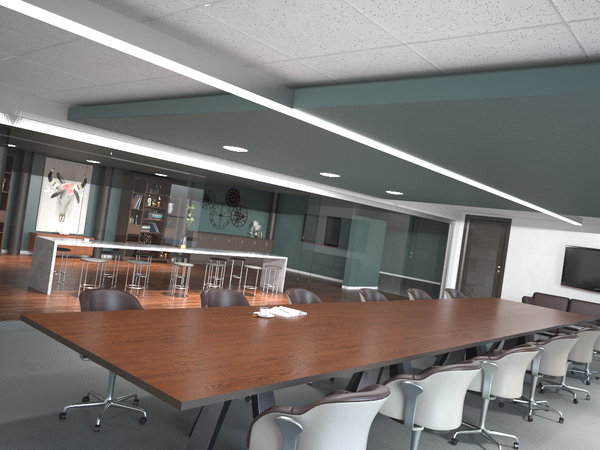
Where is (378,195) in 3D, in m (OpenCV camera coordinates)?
(1.32, -0.49, 8.71)

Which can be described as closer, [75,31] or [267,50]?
[75,31]

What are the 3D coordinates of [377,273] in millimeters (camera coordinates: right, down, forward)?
(1426, 906, 9619)

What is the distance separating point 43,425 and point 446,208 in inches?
379

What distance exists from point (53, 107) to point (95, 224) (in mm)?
1229

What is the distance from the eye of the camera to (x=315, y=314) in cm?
392

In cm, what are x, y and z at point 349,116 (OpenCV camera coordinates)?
(29, -64, 306)

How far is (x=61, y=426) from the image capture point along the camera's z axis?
3.04 m

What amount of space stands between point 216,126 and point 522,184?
114 inches

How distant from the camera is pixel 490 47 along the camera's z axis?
2134 mm

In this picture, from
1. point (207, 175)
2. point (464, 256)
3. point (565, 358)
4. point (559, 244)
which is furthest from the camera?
point (464, 256)

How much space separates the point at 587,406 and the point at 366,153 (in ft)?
11.1

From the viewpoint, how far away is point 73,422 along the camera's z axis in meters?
3.11

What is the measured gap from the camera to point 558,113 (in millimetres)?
2369

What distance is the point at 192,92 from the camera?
3.72m

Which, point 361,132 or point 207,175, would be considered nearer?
point 361,132

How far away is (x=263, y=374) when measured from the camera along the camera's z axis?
2.22 meters

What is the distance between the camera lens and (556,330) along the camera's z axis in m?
9.25

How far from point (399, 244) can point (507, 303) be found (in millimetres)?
3291

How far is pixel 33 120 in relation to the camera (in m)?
4.80

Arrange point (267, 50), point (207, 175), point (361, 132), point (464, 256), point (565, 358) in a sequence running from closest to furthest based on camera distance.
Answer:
point (267, 50)
point (361, 132)
point (565, 358)
point (207, 175)
point (464, 256)

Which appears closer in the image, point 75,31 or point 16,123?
point 75,31

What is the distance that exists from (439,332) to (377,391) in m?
2.05
